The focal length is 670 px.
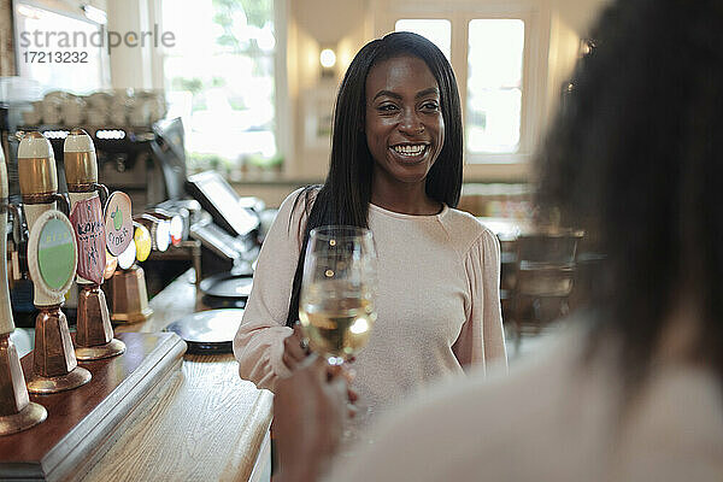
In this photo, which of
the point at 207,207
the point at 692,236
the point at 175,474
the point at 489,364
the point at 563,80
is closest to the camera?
the point at 692,236

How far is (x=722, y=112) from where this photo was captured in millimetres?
404

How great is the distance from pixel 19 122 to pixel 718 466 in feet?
9.50

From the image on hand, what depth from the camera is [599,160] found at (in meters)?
0.45

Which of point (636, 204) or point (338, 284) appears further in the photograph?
point (338, 284)

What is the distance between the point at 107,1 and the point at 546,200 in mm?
6495

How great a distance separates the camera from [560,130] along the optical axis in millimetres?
479

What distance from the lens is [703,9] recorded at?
0.41 meters

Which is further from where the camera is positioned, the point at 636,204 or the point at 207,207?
the point at 207,207

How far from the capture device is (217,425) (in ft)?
4.27

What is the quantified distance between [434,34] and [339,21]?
1.06m

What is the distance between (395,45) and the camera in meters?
1.35

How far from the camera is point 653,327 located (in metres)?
0.43

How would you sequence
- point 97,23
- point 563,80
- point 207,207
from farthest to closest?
point 97,23, point 207,207, point 563,80

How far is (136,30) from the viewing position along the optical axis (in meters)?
6.34

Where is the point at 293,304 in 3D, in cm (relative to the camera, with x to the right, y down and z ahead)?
(-13, 12, 129)

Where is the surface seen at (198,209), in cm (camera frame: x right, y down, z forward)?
(-65, -13, 266)

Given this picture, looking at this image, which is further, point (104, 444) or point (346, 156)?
point (346, 156)

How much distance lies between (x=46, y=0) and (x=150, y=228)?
2.79 metres

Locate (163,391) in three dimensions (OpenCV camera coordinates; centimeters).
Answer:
(-43, 33, 146)

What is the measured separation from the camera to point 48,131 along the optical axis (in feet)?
8.66

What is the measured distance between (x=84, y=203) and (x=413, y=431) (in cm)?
110

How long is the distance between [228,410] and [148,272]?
1467mm
